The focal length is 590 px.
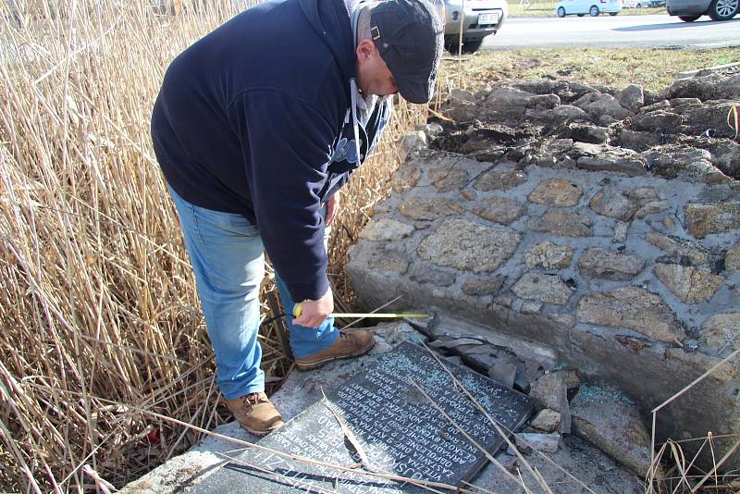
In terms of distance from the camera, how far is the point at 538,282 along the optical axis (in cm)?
241

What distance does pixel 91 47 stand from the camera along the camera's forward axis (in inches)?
91.8

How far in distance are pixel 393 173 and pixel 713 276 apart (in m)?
1.70

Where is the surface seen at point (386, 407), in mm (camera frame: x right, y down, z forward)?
(60, 597, 2186)

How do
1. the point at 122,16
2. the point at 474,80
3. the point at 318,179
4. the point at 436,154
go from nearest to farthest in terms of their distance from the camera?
the point at 318,179, the point at 122,16, the point at 436,154, the point at 474,80

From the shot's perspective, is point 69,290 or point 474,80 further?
point 474,80

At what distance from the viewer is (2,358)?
84.0 inches

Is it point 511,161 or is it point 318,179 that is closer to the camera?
point 318,179

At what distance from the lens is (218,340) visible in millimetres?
2127

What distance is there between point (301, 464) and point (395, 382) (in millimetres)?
530

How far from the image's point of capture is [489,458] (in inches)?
74.4

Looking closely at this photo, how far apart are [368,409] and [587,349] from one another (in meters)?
0.85

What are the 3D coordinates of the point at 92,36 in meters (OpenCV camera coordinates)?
(-1.12, -0.85, 2.37)

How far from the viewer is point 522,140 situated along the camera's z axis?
3.03 m

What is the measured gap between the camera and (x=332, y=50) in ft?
5.10

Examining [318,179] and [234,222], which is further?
[234,222]

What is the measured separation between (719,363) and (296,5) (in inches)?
65.4

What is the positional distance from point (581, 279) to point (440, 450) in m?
0.90

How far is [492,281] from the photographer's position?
8.23 feet

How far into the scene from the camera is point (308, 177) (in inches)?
62.3

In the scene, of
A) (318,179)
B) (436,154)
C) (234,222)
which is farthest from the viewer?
(436,154)

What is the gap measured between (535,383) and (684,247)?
76cm

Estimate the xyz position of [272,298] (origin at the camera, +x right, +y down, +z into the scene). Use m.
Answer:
(-0.43, 0.22, 2.57)
